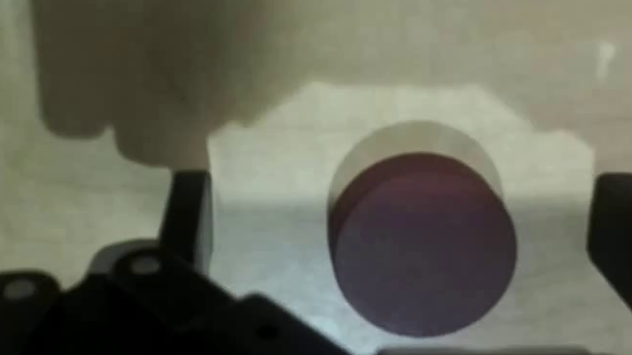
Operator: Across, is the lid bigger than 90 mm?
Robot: No.
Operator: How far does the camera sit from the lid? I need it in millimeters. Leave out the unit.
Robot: 147
